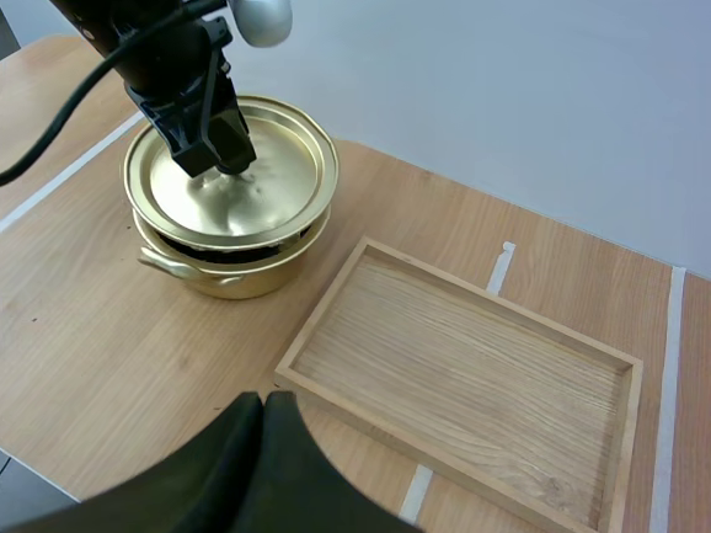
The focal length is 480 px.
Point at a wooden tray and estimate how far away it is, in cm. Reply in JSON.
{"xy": [465, 352], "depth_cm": 40.1}
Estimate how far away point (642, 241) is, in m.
0.479
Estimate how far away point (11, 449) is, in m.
0.341
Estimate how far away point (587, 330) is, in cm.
43.0
